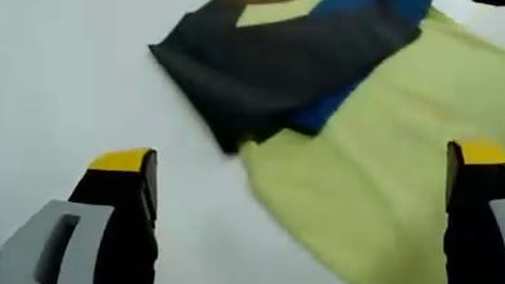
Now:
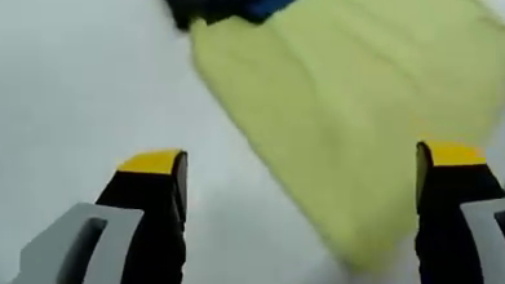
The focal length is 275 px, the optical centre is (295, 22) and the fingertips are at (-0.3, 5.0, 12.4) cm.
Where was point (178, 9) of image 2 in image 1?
[219, 128]
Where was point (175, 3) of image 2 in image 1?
[213, 120]
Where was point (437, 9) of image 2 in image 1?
[477, 77]
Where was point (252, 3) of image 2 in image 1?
[302, 111]
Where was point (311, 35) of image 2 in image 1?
[371, 141]
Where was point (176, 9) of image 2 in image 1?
[215, 127]
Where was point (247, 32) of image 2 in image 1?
[304, 150]
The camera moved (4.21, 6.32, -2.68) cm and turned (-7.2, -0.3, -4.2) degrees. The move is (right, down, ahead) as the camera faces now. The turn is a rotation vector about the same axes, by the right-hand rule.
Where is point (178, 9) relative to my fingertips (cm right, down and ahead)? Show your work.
Match in image 1: (219, 128)
Lens distortion: too large to triangulate
Depth: about 23.0 cm
Right of the camera: about -10.4 cm
Down from the camera: about -1.2 cm
Offset = (right, down, depth) - fingertips = (-10.4, -1.2, 23.0) - (-0.3, 5.0, 12.4) = (-10.1, -6.2, 10.6) cm
If I closed now, would that point be between the fingertips? no
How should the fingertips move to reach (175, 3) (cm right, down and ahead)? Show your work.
Match in image 1: (213, 120)
Lens distortion: too large to triangulate
Depth: about 23.5 cm
Right of the camera: about -11.0 cm
Down from the camera: about -1.8 cm
Offset = (right, down, depth) - fingertips = (-11.0, -1.8, 23.5) - (-0.3, 5.0, 12.4) = (-10.7, -6.8, 11.1) cm
If I closed now, would that point be between the fingertips? no
